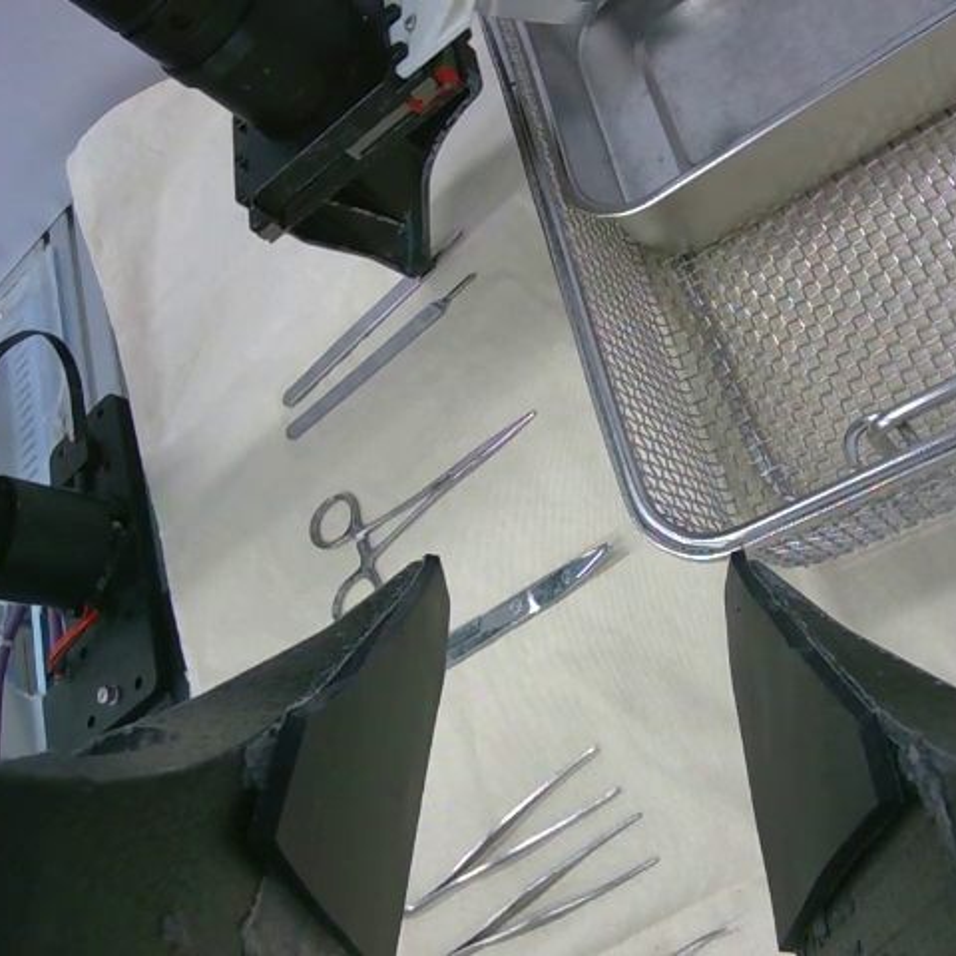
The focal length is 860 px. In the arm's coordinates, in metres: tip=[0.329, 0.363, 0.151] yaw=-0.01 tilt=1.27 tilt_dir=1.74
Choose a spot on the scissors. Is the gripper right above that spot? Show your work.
Scissors: pixel (419, 502)
Spot straight below the gripper: (809, 664)
Offset right in the picture ≈ -0.163 m
Offset up in the picture ≈ 0.076 m
Picture right, in the arm's axes = (cos(yaw), sin(yaw)) = (cos(-0.01), sin(-0.01)) = (1.000, -0.010)
Picture up, in the arm's axes = (-sin(yaw), cos(yaw)) = (0.010, 1.000)
Move = offset right × picture right + offset up × picture up = -0.163 × (1.000, -0.010) + 0.076 × (0.010, 1.000) = (-0.162, 0.078) m
New position = tip + move = (0.329, 0.363) + (-0.162, 0.078) = (0.167, 0.441) m
Length of the move = √((-0.162)² + 0.078²) = 0.180 m
Lined up (within 0.02 m)? 0.180 ≥ 0.02, so no
